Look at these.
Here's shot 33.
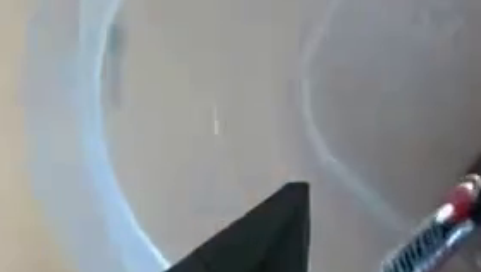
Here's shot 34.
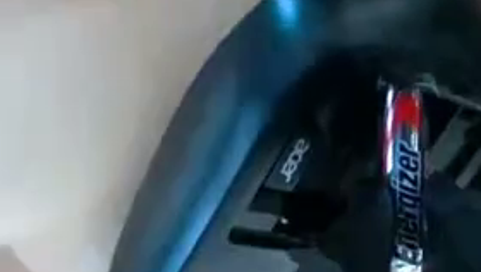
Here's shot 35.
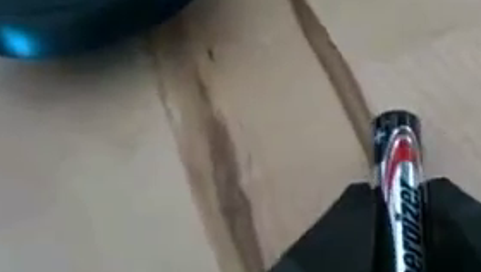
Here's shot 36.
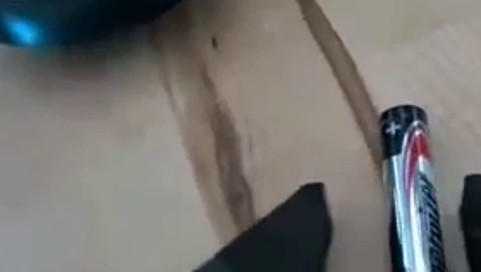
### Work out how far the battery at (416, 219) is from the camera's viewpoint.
9.4 cm

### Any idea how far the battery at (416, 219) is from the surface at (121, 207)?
5.9 cm

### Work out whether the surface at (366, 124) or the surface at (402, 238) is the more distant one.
The surface at (366, 124)

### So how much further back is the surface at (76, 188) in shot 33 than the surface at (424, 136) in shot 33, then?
3.5 cm

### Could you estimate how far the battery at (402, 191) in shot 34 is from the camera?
9.3 cm

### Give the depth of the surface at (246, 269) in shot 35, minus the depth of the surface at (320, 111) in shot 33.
-5.6 cm

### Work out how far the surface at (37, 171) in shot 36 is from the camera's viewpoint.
13.0 cm

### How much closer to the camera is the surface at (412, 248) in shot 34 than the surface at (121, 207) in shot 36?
3.4 cm

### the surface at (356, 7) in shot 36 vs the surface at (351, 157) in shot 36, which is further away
The surface at (356, 7) in shot 36

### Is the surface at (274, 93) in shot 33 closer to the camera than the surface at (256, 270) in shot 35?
No

